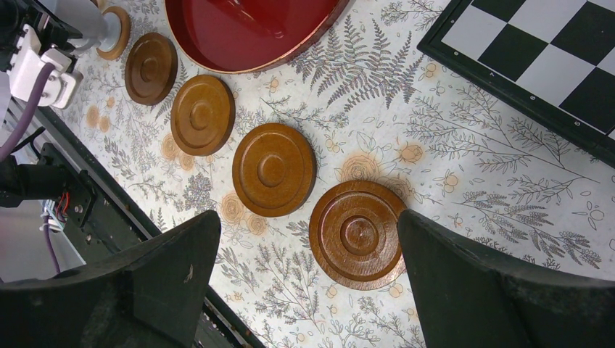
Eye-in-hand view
How far is it from the fingertips to the red tray at (238, 35) in inches?
about 13.2 inches
How far in the gripper's pointing direction does the chessboard at (530, 47) lie beyond the fingertips in inches?
about 6.1 inches
Which way should the end effector shift to line up with the chessboard at (530, 47), left or right?
right
